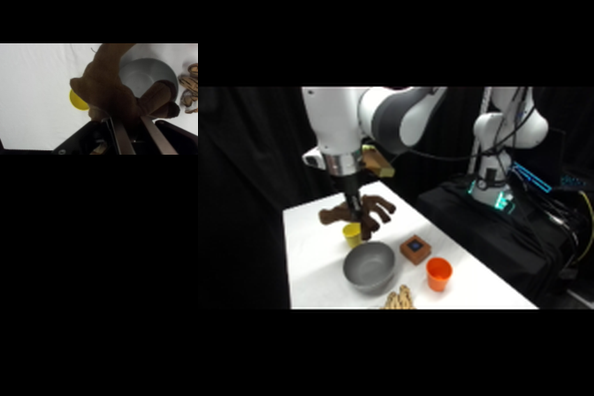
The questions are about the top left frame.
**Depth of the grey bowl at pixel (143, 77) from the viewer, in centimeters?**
33.6cm

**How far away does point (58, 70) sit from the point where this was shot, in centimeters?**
37.2cm

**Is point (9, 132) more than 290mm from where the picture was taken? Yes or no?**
yes

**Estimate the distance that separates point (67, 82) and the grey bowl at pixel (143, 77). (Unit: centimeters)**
25.6cm

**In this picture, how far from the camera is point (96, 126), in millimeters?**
105mm

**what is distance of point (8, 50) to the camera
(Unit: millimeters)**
378mm

